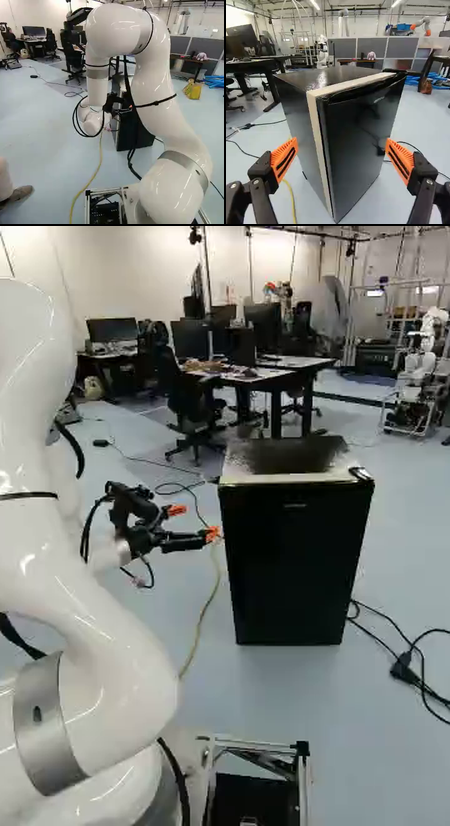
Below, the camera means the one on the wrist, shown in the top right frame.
How far back from the lens is the fridge at [358, 130]?
A: 0.65 m
B: 1.06 m
C: 0.39 m
D: 1.75 m
C: 0.39 m
How far back from the lens is the point at [317, 135]?
A: 0.35 m
B: 0.63 m
A: 0.35 m
How far back from the lens is the point at [235, 137]?
A: 1.34 m
B: 0.83 m
A: 1.34 m
How far back from the lens is the point at [260, 105]?
A: 3.79 m
B: 0.70 m
C: 1.22 m
D: 2.15 m
D: 2.15 m
How far back from the lens is the point at [266, 124]?
A: 2.83 m
B: 0.49 m
C: 1.58 m
D: 0.88 m
C: 1.58 m
How far back from the lens is the point at [375, 104]?
A: 0.68 m
B: 0.41 m
C: 1.14 m
B: 0.41 m
Out of the point at [421, 84] and the point at [433, 15], which one is the farther away?
A: the point at [433, 15]
B: the point at [421, 84]
A: the point at [433, 15]
